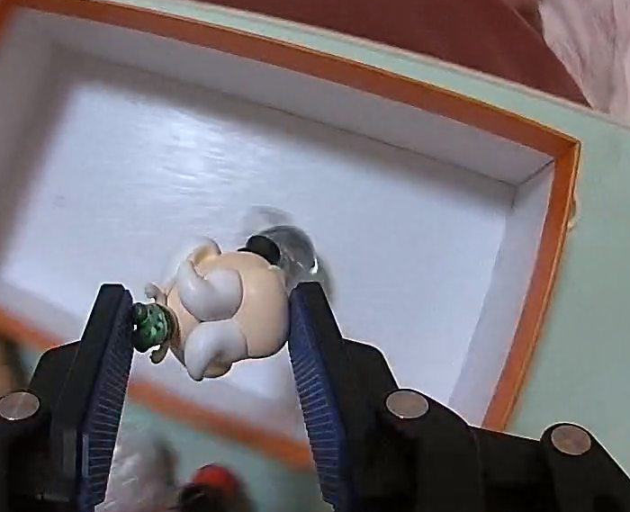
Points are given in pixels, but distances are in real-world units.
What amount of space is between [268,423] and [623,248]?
0.18 metres

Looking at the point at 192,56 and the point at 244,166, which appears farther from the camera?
the point at 244,166

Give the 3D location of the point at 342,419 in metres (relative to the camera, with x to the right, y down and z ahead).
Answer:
(0.005, 0.025, 0.083)

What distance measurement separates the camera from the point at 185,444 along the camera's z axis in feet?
0.76

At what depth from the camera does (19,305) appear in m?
0.20

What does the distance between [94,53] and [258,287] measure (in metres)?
0.18

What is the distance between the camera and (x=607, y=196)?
0.787ft

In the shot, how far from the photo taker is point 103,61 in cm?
24.7

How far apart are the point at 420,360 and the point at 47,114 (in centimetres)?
21.1

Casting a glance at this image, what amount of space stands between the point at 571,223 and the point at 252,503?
0.615 feet

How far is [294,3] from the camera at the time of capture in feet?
0.85

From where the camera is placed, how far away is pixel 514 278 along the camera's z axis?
213 mm

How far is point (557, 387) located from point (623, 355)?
3.7 centimetres

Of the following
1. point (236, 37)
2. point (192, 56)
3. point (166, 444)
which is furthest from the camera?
point (166, 444)

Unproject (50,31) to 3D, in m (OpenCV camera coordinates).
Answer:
(-0.123, -0.104, 0.223)

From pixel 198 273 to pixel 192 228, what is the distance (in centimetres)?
12.0

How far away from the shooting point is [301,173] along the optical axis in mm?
240

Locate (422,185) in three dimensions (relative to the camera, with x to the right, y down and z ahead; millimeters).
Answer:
(47, -29, 238)

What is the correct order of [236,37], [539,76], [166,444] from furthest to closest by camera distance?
1. [539,76]
2. [166,444]
3. [236,37]

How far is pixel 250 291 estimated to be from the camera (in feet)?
0.40

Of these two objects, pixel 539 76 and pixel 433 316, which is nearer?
pixel 433 316

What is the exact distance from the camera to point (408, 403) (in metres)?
0.08

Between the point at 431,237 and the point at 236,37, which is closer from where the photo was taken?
the point at 236,37
